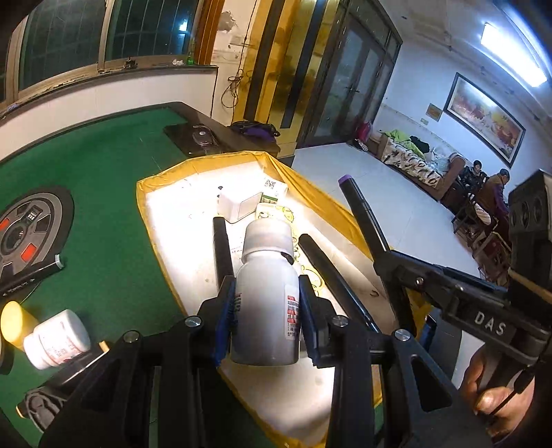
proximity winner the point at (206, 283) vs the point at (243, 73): point at (206, 283)
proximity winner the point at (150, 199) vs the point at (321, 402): point at (321, 402)
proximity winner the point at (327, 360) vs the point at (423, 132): point at (327, 360)
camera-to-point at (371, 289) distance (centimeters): 20.5
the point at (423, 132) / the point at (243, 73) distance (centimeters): 388.2
